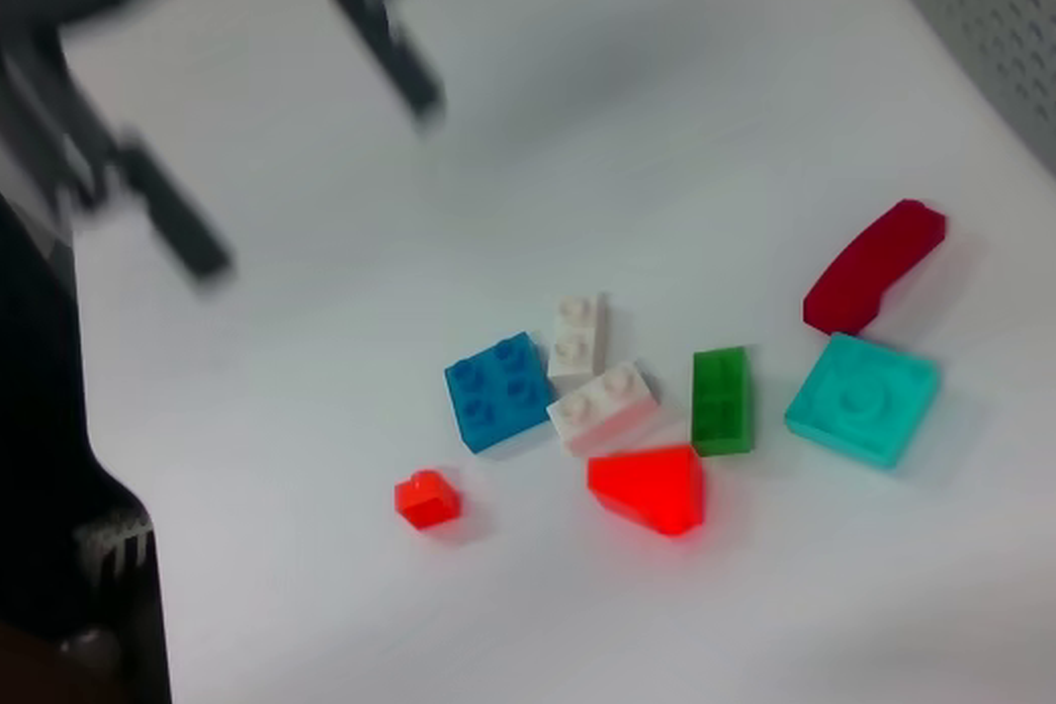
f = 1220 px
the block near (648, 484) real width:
2 cm.
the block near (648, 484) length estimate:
3 cm.
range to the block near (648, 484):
35 cm.
